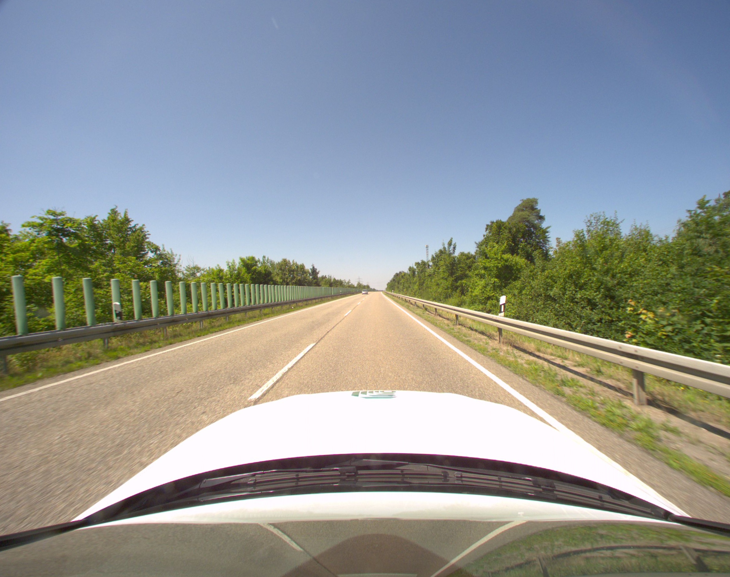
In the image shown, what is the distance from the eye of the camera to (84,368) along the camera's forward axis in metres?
5.67

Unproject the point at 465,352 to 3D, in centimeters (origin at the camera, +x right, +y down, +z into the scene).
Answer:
(225, 153, 644)

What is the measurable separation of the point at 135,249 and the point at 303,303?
13.4 meters

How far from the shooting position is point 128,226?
66.8 feet

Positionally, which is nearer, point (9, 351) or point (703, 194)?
point (9, 351)

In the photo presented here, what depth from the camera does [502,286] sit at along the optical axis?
16805 mm

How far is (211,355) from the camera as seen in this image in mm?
6490

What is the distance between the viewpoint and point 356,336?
8831mm

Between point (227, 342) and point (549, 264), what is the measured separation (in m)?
12.8

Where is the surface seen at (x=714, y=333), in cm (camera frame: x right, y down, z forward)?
(702, 93, 557)

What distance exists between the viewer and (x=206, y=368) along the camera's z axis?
5.44m

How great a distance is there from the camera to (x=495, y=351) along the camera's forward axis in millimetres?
6394

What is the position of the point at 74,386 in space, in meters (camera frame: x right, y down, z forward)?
(-4.90, 1.62, 4.53)

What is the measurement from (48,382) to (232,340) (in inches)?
155

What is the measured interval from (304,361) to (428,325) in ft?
21.5

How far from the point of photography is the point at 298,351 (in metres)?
6.69

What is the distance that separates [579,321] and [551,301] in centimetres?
113

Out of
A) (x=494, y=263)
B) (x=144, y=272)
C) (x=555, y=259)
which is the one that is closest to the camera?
(x=555, y=259)

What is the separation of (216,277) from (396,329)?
21.0 m

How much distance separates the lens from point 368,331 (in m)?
9.76

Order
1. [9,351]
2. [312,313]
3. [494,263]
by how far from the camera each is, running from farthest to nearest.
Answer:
[312,313] → [494,263] → [9,351]

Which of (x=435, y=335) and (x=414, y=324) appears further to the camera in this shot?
(x=414, y=324)

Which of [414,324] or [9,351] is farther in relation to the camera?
[414,324]
